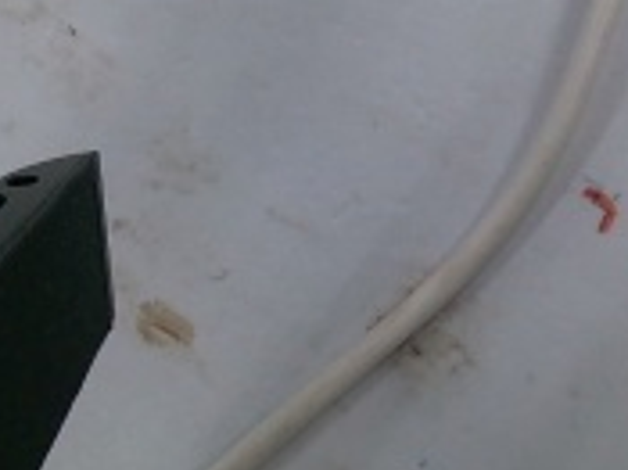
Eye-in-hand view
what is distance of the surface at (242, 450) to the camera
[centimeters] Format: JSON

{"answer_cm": 20.3}

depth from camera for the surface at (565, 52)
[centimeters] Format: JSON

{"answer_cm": 18.3}

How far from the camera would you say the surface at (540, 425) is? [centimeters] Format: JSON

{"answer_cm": 19.2}

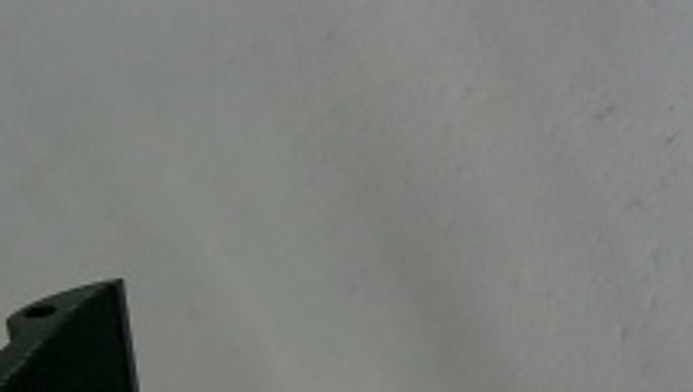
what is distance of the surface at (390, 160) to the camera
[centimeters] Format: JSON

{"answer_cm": 19.7}

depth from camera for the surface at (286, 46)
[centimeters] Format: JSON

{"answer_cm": 19.7}

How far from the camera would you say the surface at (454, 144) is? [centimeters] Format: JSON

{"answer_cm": 19.6}

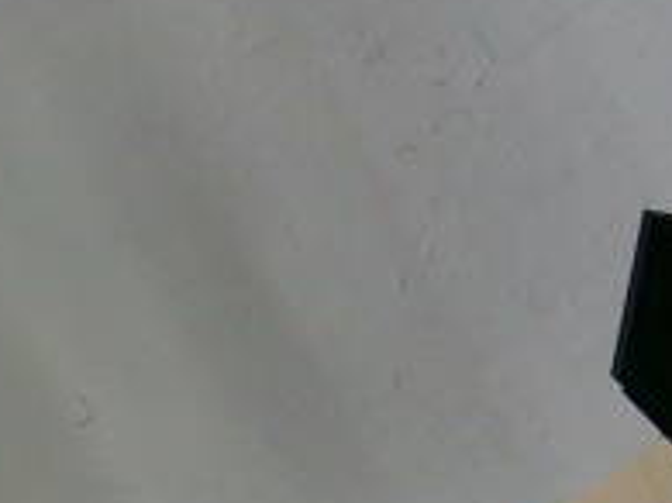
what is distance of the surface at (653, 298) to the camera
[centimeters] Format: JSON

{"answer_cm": 10.4}

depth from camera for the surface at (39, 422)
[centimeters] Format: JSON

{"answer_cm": 20.0}

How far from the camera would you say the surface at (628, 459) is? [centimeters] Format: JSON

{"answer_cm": 24.4}

